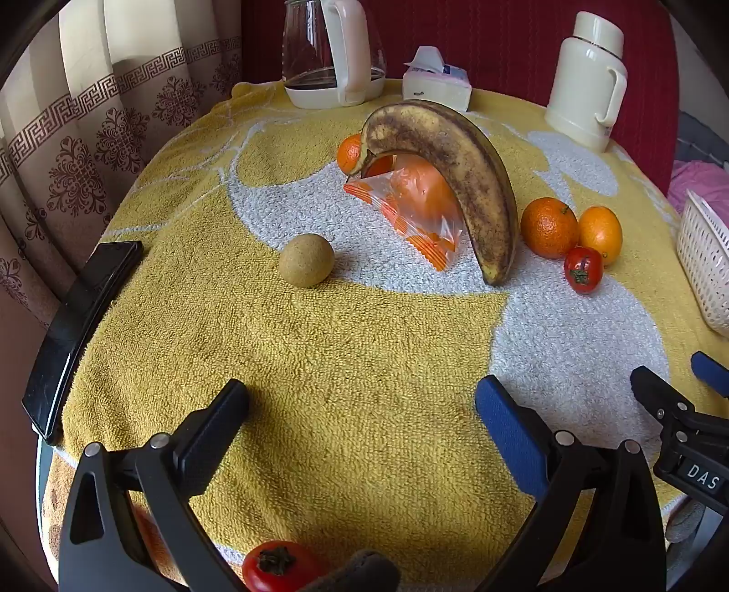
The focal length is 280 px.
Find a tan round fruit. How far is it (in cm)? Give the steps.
Position in the image: (307, 257)
Edges: (286, 281), (326, 240)
Span in the image = sqrt((326 - 286)^2 + (281 - 240)^2) = 57 px
Physical span: about 2.8 cm
Distance = focal length * physical span / span in the image = 280 * 2.8 / 57 = 13.8 cm
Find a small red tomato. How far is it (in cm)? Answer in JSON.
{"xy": [583, 264], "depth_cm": 12.3}
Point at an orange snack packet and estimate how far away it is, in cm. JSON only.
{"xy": [413, 196], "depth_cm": 13.9}
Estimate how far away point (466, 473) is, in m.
0.086
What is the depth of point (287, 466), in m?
0.092
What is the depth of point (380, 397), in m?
0.109
